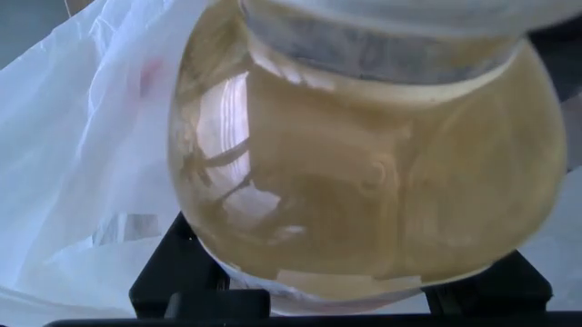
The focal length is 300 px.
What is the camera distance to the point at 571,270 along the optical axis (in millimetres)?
131
